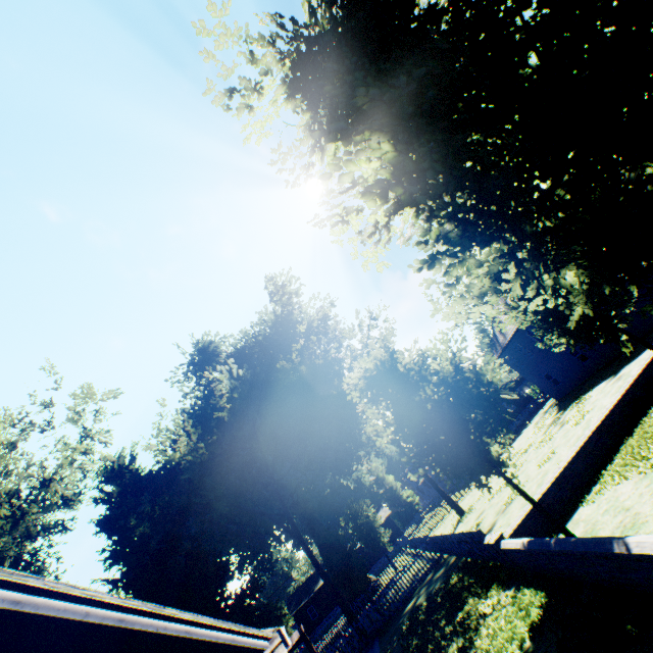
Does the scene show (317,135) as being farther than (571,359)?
No

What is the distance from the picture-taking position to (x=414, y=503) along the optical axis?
6281 cm

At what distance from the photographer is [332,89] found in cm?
324

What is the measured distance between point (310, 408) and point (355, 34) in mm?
28101

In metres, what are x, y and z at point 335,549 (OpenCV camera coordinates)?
(0.65, 16.66, 24.41)

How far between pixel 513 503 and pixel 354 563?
12.9m

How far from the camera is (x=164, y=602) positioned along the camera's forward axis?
25.9 m

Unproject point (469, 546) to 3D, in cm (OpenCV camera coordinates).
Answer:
(595, 913, 1355)

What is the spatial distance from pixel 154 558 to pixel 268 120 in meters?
35.2

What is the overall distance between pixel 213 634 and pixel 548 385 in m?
37.6

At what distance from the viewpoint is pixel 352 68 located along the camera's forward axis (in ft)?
10.9

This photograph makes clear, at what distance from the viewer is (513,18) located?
2379 millimetres

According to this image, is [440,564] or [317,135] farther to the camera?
[440,564]

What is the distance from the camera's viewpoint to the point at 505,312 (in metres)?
13.0

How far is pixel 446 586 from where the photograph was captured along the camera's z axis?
14609 mm

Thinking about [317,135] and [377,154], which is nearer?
[317,135]

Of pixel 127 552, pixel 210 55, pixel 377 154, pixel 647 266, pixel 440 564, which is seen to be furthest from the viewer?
pixel 127 552

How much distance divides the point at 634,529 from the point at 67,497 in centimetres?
3411

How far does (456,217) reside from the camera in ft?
13.5

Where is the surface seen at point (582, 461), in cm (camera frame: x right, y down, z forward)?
(865, 457, 1105)

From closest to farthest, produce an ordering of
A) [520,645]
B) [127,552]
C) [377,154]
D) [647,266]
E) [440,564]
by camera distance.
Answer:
[377,154] < [647,266] < [520,645] < [440,564] < [127,552]

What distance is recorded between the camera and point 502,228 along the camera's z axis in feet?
9.61

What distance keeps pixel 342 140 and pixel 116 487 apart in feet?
121
